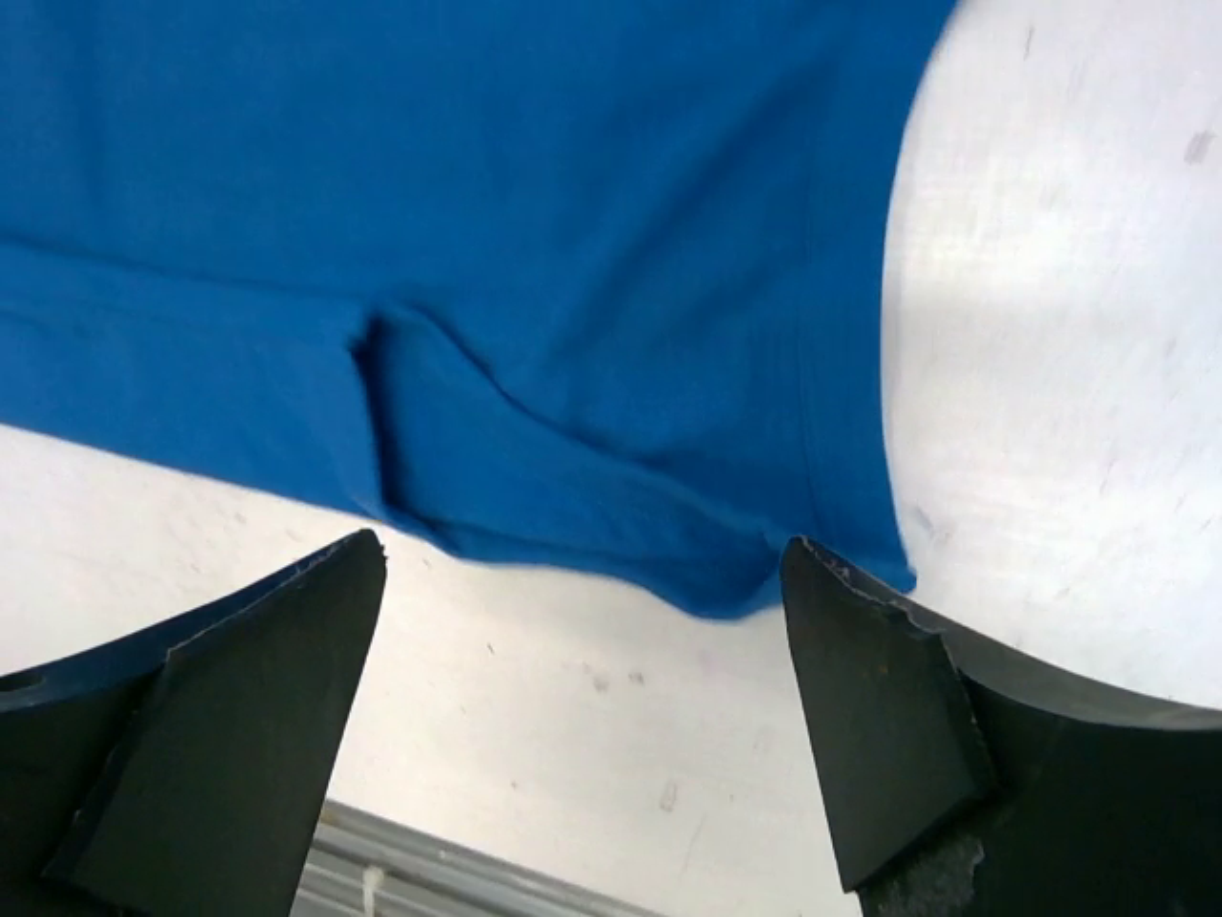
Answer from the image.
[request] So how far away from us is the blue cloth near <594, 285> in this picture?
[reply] around 25 cm
